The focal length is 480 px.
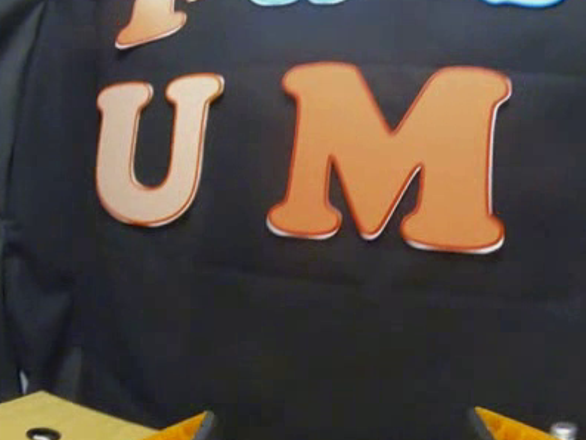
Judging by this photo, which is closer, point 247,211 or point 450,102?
point 450,102

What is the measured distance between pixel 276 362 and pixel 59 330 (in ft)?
2.072

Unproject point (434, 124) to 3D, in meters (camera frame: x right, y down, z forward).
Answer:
(0.225, -0.177, 0.741)

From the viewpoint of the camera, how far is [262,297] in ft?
2.690

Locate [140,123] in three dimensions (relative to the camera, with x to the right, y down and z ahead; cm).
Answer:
(-32.8, -23.4, 98.4)

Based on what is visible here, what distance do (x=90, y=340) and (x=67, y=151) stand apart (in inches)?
20.40

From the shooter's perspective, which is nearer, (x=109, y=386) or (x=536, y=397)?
(x=536, y=397)

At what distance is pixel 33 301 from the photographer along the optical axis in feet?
3.580

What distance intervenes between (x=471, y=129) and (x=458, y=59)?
0.151 meters

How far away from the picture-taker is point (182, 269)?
896 mm

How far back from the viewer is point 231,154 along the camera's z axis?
878 millimetres

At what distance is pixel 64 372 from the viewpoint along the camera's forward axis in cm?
108.5

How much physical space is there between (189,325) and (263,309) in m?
0.165

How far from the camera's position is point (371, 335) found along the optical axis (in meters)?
0.743

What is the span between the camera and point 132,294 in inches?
37.40

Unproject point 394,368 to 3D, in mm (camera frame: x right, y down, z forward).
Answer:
(157, 270, 722)

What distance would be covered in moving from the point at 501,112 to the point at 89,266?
919mm

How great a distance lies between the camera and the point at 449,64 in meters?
0.754

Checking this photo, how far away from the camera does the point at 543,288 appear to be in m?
0.660

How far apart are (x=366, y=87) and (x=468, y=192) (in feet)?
0.883

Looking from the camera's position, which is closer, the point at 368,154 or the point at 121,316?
the point at 368,154

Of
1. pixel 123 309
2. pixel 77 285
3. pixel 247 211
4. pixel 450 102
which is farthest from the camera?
pixel 77 285

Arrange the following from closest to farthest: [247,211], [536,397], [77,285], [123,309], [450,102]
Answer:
[536,397] < [450,102] < [247,211] < [123,309] < [77,285]
